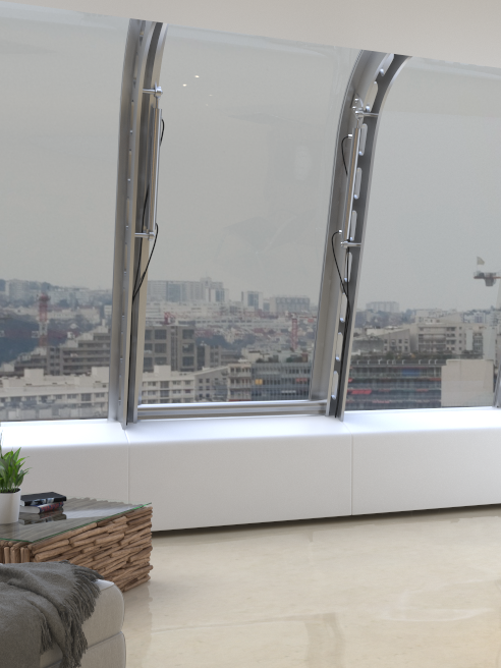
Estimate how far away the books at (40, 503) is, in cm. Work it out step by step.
Edges: (20, 505), (66, 500)
True span ≈ 24.1 cm
Apparent span = √((66 - 20)² + (505 - 500)²) = 46 px
Focal length ≈ 900 px
Depth = focal length × true span / apparent span = 900 × 24.1 / 46 = 471.5 cm
